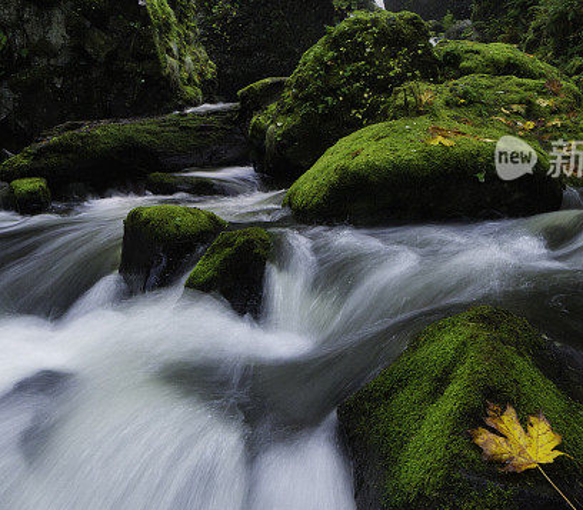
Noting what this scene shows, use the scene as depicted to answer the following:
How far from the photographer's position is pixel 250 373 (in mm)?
3125

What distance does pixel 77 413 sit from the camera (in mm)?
2793

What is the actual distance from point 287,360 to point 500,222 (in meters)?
2.59

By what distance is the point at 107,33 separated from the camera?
8.27 meters

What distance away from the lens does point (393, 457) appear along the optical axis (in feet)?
6.34

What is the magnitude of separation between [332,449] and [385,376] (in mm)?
370

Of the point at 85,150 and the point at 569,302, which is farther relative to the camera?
the point at 85,150

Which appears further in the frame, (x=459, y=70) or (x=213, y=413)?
(x=459, y=70)

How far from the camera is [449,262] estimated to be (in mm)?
4106

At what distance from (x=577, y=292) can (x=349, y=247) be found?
153cm

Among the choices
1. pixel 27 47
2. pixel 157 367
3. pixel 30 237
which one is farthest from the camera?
pixel 27 47

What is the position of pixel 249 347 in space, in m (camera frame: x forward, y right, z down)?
(3.36, -0.26, 0.52)

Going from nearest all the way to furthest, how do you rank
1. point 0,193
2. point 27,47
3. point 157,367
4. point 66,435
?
point 66,435 → point 157,367 → point 0,193 → point 27,47

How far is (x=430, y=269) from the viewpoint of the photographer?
4.03 m

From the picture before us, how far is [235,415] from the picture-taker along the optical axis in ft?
9.09

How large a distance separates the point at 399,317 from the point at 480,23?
46.7 ft

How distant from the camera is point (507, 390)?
6.25ft

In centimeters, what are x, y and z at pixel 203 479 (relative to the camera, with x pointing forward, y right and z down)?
(239, -36, 87)

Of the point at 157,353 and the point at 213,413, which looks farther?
the point at 157,353

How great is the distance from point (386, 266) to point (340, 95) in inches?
121

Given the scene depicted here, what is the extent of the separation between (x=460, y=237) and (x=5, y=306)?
11.6ft

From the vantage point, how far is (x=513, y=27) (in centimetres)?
1288

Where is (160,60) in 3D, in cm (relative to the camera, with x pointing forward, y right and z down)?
(903, -226, -335)
